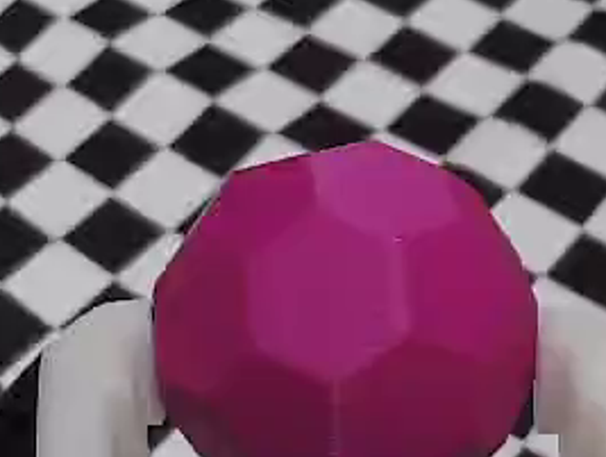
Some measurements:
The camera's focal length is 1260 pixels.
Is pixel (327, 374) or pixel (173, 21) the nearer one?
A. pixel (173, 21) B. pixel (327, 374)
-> B.
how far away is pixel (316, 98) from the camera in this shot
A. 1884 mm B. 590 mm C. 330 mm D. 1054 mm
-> C.
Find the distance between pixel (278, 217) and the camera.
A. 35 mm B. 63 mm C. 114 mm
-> C.
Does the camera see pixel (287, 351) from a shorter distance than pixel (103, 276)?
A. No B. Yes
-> B.
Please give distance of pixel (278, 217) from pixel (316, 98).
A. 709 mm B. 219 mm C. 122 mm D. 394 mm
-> B.
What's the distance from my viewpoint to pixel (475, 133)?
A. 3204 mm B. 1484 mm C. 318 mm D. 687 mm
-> C.
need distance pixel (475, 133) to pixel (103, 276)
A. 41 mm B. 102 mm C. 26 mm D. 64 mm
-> B.
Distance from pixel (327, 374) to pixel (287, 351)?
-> 4 mm
